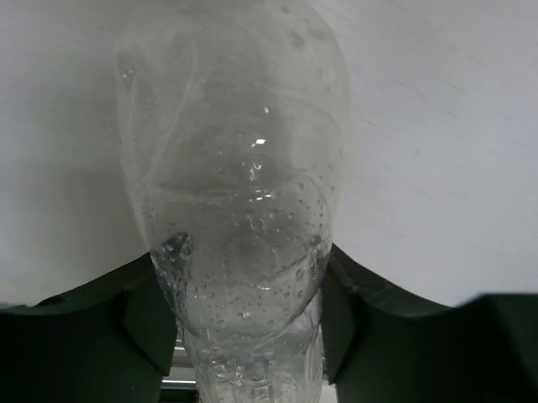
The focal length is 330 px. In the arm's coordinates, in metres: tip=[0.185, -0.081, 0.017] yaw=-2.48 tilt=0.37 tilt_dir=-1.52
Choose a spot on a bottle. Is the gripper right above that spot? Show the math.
Bottle: pixel (234, 87)
Where the gripper would land: (250, 241)
Gap right in the picture ≈ -0.003 m
Gap up in the picture ≈ 0.066 m
Picture right, in the arm's axes = (cos(yaw), sin(yaw)) = (cos(-2.48), sin(-2.48)) = (-0.789, -0.614)
Picture up, in the arm's axes = (-sin(yaw), cos(yaw)) = (0.614, -0.789)
Move = gap right × picture right + gap up × picture up = -0.003 × (-0.789, -0.614) + 0.066 × (0.614, -0.789) = (0.043, -0.050) m
Goal = tip + move = (0.185, -0.081) + (0.043, -0.050) = (0.228, -0.131) m
Length of the move = √(0.043² + (-0.050)²) = 0.066 m
Lined up (within 0.02 m)? 0.066 ≥ 0.02, so no
